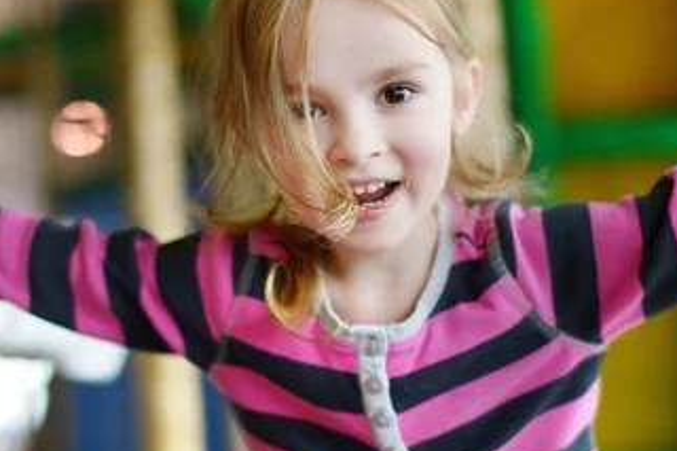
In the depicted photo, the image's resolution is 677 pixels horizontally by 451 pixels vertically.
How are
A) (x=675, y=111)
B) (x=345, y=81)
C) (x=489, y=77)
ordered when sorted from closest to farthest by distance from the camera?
(x=345, y=81) < (x=489, y=77) < (x=675, y=111)

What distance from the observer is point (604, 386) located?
1.91 meters

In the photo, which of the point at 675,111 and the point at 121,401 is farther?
the point at 121,401

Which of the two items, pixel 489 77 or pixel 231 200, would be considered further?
pixel 489 77

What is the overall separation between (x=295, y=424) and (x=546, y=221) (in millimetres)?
229

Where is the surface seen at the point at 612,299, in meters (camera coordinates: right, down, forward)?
(0.18, 0.05, 0.75)

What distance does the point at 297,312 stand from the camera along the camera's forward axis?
2.59ft

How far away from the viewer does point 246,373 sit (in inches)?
32.1

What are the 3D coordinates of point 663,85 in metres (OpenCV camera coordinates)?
(0.52, -0.22, 1.82)

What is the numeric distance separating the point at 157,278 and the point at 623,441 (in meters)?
1.31

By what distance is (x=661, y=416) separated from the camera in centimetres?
190

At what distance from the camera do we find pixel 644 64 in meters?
1.81

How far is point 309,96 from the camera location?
73 cm

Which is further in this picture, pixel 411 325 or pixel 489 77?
pixel 489 77

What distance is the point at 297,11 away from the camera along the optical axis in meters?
0.73

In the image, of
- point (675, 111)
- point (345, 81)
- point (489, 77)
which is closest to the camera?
point (345, 81)

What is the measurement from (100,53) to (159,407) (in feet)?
4.31

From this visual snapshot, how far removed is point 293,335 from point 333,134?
0.15 m

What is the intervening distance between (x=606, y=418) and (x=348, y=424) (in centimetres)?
123

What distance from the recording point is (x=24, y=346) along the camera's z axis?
945mm

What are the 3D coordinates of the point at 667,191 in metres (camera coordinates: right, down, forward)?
(0.21, -0.02, 0.74)

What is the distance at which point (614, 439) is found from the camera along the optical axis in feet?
6.31

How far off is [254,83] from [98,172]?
2713mm
